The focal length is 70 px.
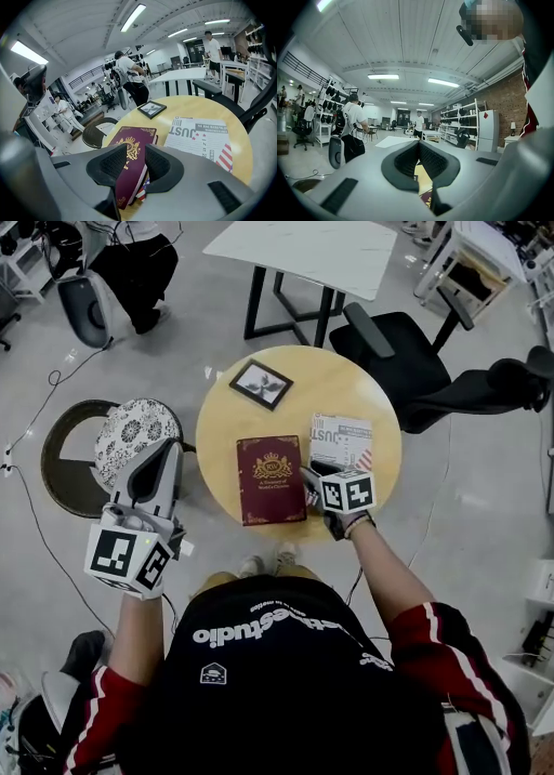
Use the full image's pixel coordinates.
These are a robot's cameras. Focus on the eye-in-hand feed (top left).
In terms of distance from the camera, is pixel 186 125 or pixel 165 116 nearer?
pixel 186 125

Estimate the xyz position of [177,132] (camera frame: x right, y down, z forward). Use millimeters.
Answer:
(113, 63, 172)

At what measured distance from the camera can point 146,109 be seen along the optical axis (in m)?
0.389

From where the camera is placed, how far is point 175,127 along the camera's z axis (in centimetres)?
18.8

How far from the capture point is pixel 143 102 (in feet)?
4.987

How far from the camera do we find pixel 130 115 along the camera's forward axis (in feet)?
1.410

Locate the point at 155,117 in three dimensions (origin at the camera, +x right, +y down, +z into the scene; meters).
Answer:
(0.084, 0.037, 0.319)

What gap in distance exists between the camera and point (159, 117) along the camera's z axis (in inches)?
12.32

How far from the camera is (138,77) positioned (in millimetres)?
1190

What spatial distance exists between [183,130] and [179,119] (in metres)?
0.048

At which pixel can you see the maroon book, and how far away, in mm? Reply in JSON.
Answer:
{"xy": [130, 149], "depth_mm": 174}

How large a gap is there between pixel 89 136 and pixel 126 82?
1.065 metres

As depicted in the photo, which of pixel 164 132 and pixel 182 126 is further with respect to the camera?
pixel 164 132

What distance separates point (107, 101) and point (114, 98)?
37.3cm

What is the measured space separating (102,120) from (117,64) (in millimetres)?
1060

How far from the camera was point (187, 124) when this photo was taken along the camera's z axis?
0.175 meters

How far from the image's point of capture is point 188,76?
52.5 cm

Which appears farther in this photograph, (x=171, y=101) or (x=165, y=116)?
(x=171, y=101)
